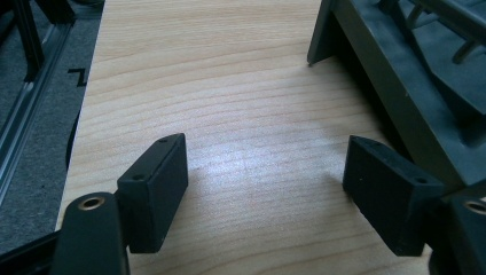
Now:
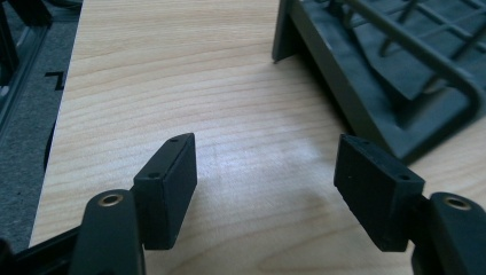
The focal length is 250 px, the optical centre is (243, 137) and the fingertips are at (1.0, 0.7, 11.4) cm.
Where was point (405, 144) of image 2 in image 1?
[475, 166]
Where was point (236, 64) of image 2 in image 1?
[267, 67]
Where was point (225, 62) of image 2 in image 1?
[255, 64]
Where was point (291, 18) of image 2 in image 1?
[335, 16]
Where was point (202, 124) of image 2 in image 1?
[231, 134]
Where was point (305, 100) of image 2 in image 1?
[345, 108]
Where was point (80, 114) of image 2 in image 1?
[101, 120]
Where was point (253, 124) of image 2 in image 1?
[287, 135]
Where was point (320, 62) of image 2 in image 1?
[368, 67]
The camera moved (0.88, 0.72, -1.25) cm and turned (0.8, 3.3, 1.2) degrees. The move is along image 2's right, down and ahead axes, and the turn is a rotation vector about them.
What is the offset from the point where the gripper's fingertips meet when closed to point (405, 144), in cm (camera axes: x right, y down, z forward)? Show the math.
Match in image 1: (475, 166)
Lens distortion: small
Corrected for the turn = (475, 166) rotated by (-0.8, -3.3, -1.2) degrees = (450, 164)
Shift in x = 450 - 405 = 45 px
Pixels from centre = 450 - 243 = 207 px
Depth = (focal length * move right - pixels from centre * move ahead) / shift = (250 * 0.88 - 207 * (-1.25)) / 45 = (220 - (-258.75)) / 45 = 478.75 / 45 = 10.6 cm
Right of the camera = (x - centre x) * depth / focal length = (405 - 243) * 10.6 / 250 = 6.9 cm
Down from the camera = (y - centre y) * depth / focal length = (144 - 137) * 10.6 / 250 = 0.3 cm
Offset = (right, down, depth) - fingertips = (6.9, 0.3, 10.6) - (1.0, 0.7, 11.4) = (5.9, -0.4, -0.8) cm
Between the fingers? no
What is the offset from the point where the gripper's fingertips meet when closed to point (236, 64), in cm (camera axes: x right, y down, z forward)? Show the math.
Match in image 1: (267, 67)
Lens distortion: small
Corrected for the turn = (267, 67) rotated by (-0.8, -3.3, -1.2) degrees = (251, 71)
Shift in x = 251 - 236 = 15 px
Pixels from centre = 251 - 243 = 8 px
Depth = (focal length * move right - pixels from centre * move ahead) / shift = (250 * 0.88 - 8 * (-1.25)) / 15 = (220 - (-10)) / 15 = 230 / 15 = 15.3 cm
Right of the camera = (x - centre x) * depth / focal length = (236 - 243) * 15.3 / 250 = -0.4 cm
Down from the camera = (y - centre y) * depth / focal length = (64 - 137) * 15.3 / 250 = -4.5 cm
Offset = (right, down, depth) - fingertips = (-0.4, -4.5, 15.3) - (1.0, 0.7, 11.4) = (-1.4, -5.2, 3.9) cm
Between the fingers? no
